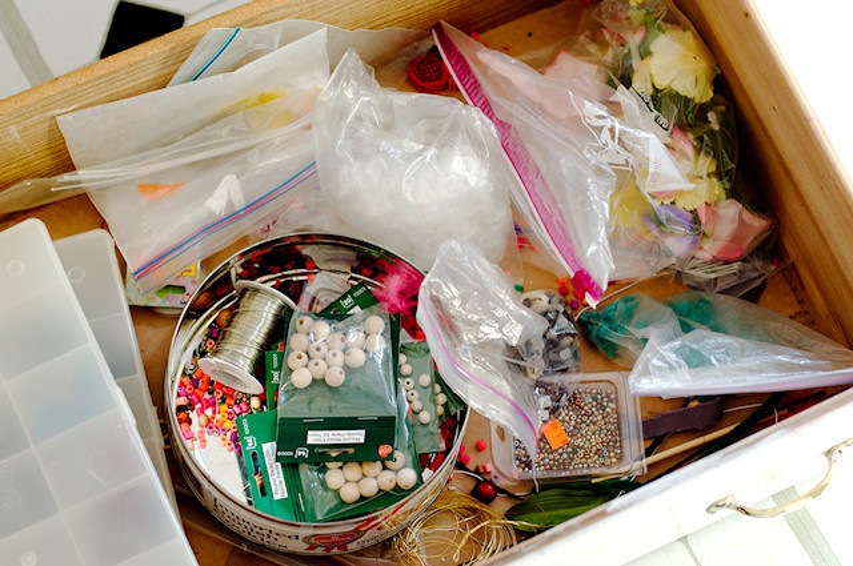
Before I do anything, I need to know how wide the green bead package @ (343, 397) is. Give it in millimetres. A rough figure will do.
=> about 68 millimeters
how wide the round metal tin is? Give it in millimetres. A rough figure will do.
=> about 193 millimeters
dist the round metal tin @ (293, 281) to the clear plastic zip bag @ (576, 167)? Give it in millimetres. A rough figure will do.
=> about 190 millimeters
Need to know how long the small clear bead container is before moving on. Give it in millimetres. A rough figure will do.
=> about 97 millimeters
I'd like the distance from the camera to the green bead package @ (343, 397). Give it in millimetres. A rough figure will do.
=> about 702 millimeters
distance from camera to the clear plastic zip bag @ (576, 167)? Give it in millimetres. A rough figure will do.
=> about 749 millimeters
